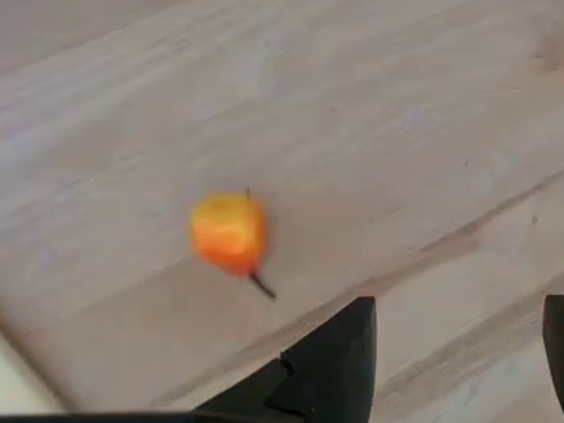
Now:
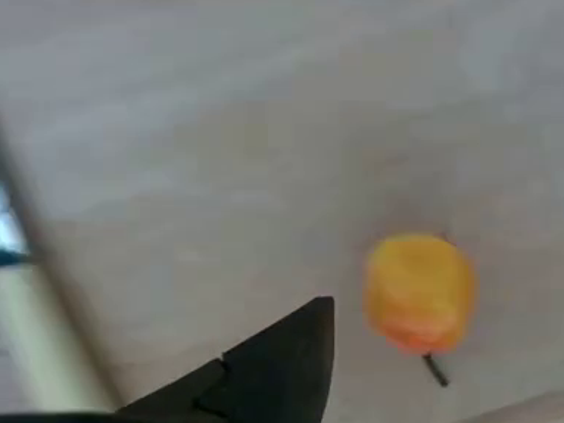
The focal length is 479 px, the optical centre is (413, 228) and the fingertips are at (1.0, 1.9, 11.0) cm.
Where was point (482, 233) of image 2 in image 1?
[276, 189]
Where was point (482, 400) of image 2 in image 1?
[302, 302]
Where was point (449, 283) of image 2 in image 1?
[244, 216]
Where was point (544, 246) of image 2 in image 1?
[318, 190]
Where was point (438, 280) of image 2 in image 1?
[236, 216]
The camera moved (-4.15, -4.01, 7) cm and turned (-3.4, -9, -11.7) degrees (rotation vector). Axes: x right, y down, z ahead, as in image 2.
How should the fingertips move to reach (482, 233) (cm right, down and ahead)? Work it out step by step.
Same point in image 1: (276, 189)
Lens distortion: small
With the camera's turn undone = (276, 189) rotated by (3.4, 9, 11.7) degrees = (367, 143)
Shift in x = 367 − 482 = -115 px
Pixels from centre = 367 − 413 = -46 px
Depth = (focal length × move right − pixels from centre × move ahead) / shift = (479 × (-4.15) − (-46) × 7) / (-115) = (-1987.85 − (-322)) / (-115) = -1665.85 / (-115) = 14.5 cm
Right of the camera = (x − centre x) × depth / focal length = (482 − 413) × 14.5 / 479 = 2.1 cm
Down from the camera = (y − centre y) × depth / focal length = (233 − 228) × 14.5 / 479 = 0.2 cm
Offset = (right, down, depth) − fingertips = (2.1, 0.2, 14.5) − (1.0, 1.9, 11.0) = (1.1, -1.7, 3.5) cm
Between the fingers? no
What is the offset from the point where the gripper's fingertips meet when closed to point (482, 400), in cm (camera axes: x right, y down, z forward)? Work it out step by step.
Same point in image 1: (302, 302)
Lens distortion: small
With the camera's turn undone = (302, 302) rotated by (3.4, 9, 11.7) degrees = (370, 256)
Shift in y = 256 − 400 = -144 px
Pixels from centre = 256 − 228 = 28 px
Depth = (focal length × move down − pixels from centre × move ahead) / shift = (479 × (-4.01) − 28 × 7) / (-144) = (-1920.79 − 196) / (-144) = -2116.79 / (-144) = 14.7 cm
Right of the camera = (x − centre x) × depth / focal length = (482 − 413) × 14.7 / 479 = 2.1 cm
Down from the camera = (y − centre y) × depth / focal length = (400 − 228) × 14.7 / 479 = 5.3 cm
Offset = (right, down, depth) − fingertips = (2.1, 5.3, 14.7) − (1.0, 1.9, 11.0) = (1.1, 3.4, 3.7) cm
Between the fingers? no
